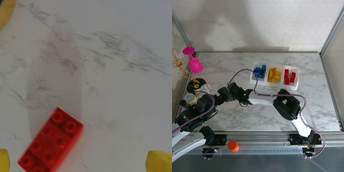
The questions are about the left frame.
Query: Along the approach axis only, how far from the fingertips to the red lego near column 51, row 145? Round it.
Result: 4 centimetres
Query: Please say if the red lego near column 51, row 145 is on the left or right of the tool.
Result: left
